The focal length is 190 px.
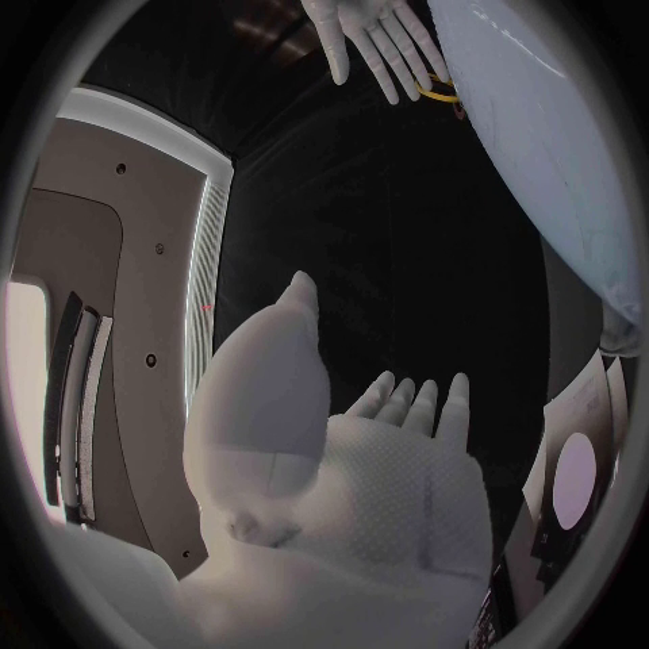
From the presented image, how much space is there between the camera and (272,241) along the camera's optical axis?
3.073ft

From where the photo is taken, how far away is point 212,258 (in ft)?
4.062

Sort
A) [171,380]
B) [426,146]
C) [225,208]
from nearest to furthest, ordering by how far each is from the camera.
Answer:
[426,146], [171,380], [225,208]

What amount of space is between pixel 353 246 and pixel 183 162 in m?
1.393

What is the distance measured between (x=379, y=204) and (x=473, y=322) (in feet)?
1.542

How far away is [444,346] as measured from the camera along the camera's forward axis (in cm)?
49.7

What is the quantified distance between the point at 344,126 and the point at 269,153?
23.05 inches

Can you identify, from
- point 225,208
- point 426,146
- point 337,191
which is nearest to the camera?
point 426,146

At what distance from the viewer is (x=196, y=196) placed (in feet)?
3.488

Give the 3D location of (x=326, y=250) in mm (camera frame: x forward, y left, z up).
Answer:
(745, -2, 250)

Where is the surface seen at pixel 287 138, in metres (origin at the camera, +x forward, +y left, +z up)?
(0.929, 0.249, 0.960)

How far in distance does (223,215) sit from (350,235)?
119.1cm

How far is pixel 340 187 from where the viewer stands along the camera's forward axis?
719 mm

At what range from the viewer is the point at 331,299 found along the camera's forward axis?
722mm

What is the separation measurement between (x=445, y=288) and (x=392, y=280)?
0.178m

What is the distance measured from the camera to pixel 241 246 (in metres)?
1.113

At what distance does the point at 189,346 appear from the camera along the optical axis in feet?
3.686

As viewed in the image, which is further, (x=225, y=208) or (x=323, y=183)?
(x=225, y=208)

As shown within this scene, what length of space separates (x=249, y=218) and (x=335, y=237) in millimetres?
719

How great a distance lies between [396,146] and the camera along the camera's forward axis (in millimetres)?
579

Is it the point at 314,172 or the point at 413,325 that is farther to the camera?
the point at 314,172

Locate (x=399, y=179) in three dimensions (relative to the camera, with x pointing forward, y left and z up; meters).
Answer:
(0.580, -0.279, 0.445)
